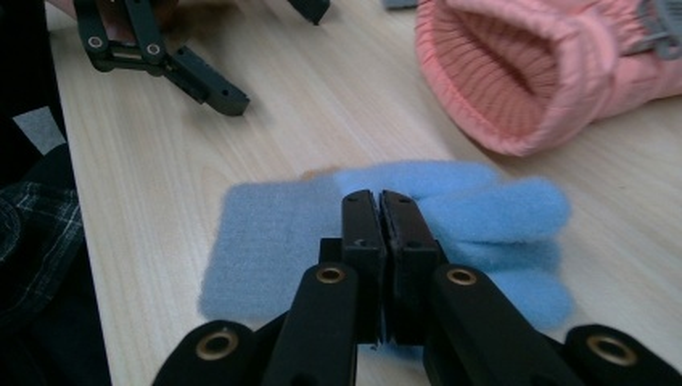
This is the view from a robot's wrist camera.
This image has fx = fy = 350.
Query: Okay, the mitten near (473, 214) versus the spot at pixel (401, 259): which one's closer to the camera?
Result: the spot at pixel (401, 259)
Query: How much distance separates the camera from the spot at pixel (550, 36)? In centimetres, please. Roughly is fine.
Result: 11 centimetres
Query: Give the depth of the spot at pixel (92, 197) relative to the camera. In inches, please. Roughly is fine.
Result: 7 inches
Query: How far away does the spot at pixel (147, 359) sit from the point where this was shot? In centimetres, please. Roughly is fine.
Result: 14 centimetres
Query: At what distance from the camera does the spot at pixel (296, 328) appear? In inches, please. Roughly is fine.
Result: 2 inches
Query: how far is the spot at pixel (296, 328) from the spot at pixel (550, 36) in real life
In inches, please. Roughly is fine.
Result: 4 inches
